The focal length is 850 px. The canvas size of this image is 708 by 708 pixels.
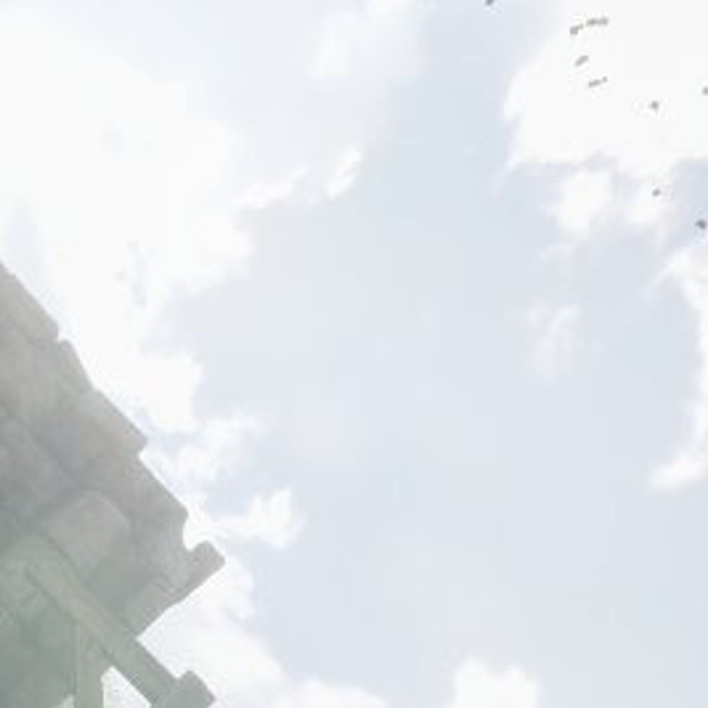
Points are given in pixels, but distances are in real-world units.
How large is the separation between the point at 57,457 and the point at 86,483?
1.16 ft

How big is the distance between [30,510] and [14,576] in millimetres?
767

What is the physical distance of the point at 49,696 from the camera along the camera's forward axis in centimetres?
680

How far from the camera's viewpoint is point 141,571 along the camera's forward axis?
7638mm

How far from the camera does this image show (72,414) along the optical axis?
8083 millimetres

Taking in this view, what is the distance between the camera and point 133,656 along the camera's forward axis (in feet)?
17.8

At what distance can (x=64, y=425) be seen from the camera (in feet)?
26.2

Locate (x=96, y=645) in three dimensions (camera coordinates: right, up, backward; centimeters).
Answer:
(-171, -195, -539)

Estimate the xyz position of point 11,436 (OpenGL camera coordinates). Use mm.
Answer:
(-3109, -811, -7739)

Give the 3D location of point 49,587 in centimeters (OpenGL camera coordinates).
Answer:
(-202, -157, -545)

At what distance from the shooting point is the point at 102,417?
8.16 metres

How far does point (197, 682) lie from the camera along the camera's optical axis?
17.8 feet

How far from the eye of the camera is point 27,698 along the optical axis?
6.72 meters

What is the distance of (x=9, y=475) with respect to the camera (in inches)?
297
